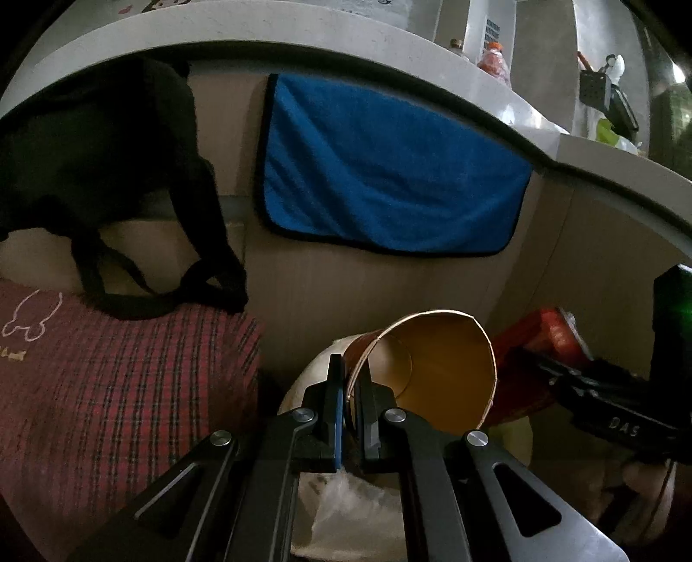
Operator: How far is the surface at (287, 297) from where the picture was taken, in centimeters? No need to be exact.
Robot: approx. 31 cm
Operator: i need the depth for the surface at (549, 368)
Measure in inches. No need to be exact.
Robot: approx. 4 in
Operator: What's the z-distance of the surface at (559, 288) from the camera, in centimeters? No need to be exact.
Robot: approx. 30 cm
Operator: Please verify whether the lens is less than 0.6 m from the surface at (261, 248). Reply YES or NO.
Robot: YES
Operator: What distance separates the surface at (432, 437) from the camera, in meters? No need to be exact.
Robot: approx. 0.06 m
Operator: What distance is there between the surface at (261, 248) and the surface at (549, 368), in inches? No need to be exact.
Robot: approx. 11 in
